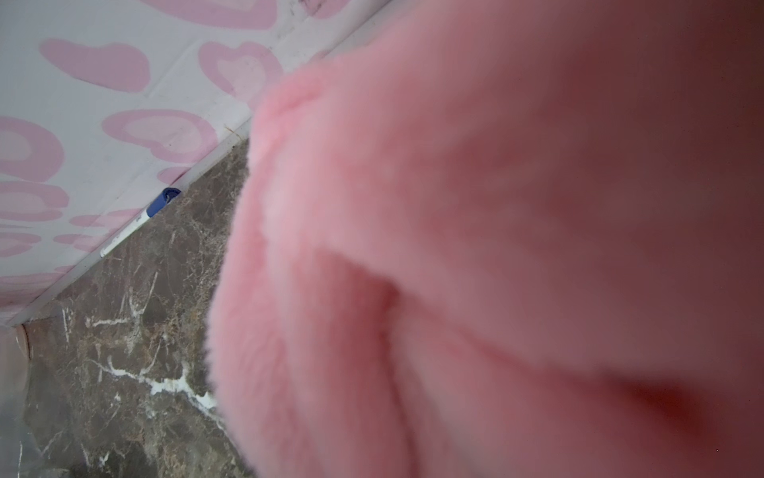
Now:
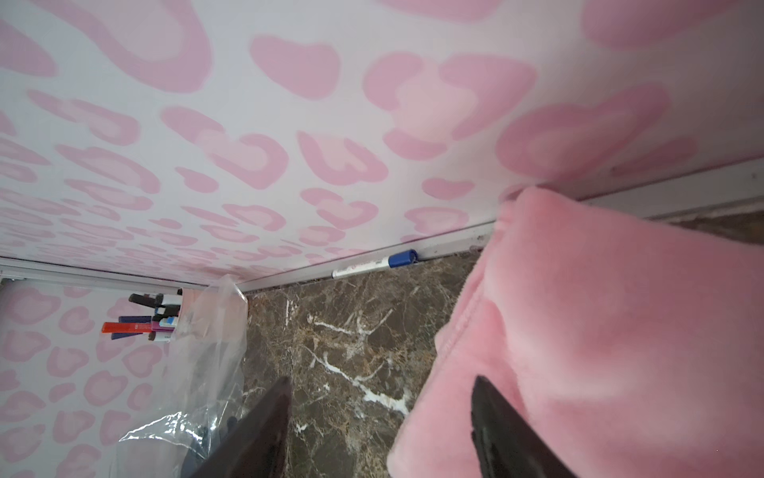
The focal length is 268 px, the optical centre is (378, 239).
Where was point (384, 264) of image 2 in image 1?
[145, 218]
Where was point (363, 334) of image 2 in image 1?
[137, 315]
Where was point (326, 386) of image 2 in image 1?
[117, 397]
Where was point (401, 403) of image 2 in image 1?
[182, 380]
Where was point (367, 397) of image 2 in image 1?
[153, 390]
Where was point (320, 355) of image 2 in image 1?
[105, 362]
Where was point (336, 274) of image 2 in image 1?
[103, 252]
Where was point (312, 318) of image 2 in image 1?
[89, 320]
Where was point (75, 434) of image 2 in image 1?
out of view
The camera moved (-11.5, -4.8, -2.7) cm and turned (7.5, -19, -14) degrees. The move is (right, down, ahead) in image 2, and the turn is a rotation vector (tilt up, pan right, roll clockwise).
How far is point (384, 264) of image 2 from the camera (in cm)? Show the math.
In image 1: (145, 218)
Lens distortion: small
Without the rotation = (145, 218) rotated by (-7.5, 19, 14) degrees = (276, 218)
Disparity in x = 276 - 384 = -108 px
Pixels from centre = 276 - 378 = -102 px
Depth = (focal length · move right - pixels from centre · move ahead) / disparity = (268 · (-11.5) - (-102) · (-2.7)) / (-108) = (-3082 - 275.4) / (-108) = -3357.4 / (-108) = 31.1 cm
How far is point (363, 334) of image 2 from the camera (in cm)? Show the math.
In image 1: (137, 315)
Lens distortion: small
Without the rotation = (137, 315) rotated by (-7.5, 19, 14) degrees = (248, 293)
Disparity in x = 248 - 363 = -115 px
Pixels from centre = 248 - 378 = -130 px
Depth = (focal length · move right - pixels from centre · move ahead) / disparity = (268 · (-11.5) - (-130) · (-2.7)) / (-115) = (-3082 - 351) / (-115) = -3433 / (-115) = 29.9 cm
